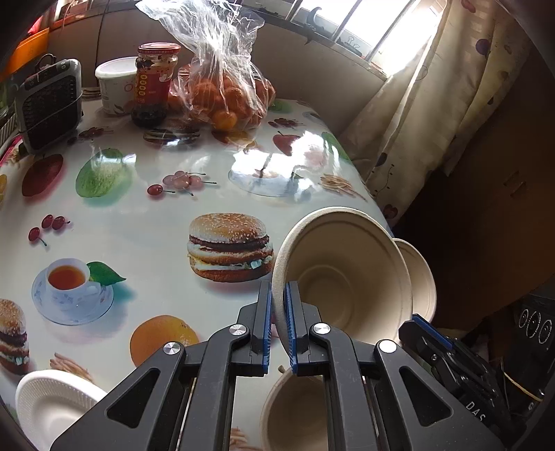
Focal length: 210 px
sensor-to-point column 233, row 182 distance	0.275 m.
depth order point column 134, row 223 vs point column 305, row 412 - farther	Point column 134, row 223.
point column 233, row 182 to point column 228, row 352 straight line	0.238 m.
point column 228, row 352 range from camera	0.064 m.
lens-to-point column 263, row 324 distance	0.081 m.
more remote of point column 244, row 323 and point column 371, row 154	Point column 371, row 154.
